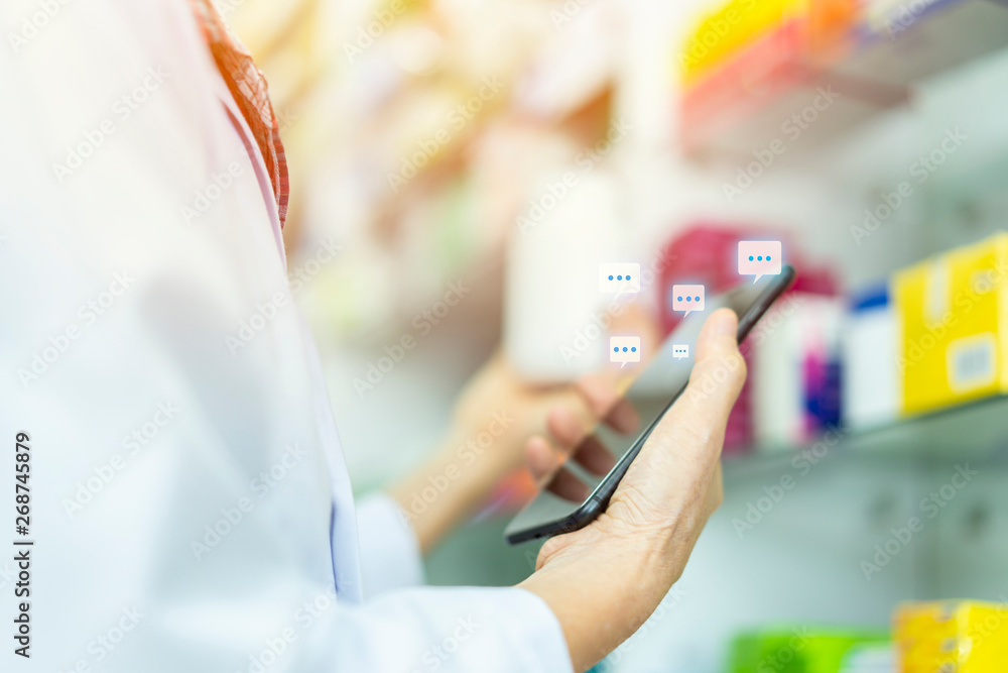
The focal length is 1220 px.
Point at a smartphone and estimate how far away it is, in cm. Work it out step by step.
Pixel: (649, 406)
Opposite edges: (518, 543), (784, 266)
Span in pixels = sqrt((784 - 518)^2 + (543 - 266)^2) = 384 px
Real span ≈ 16.3 cm
Distance from the camera = focal length * real span / span in pixels = 1220 * 16.3 / 384 = 51.8 cm
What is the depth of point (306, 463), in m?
0.401
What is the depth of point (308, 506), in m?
0.401
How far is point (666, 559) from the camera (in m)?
0.442
